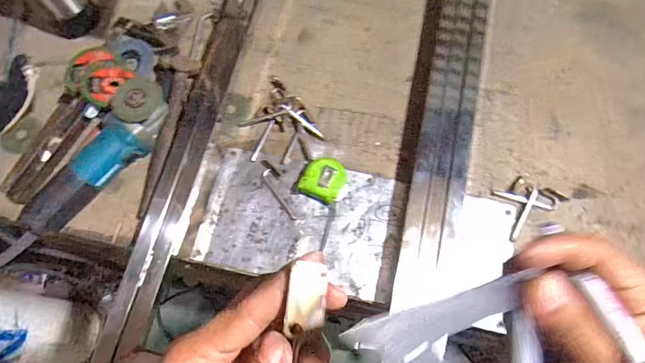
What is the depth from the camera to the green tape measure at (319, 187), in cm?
63.3
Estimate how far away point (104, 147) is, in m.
0.583
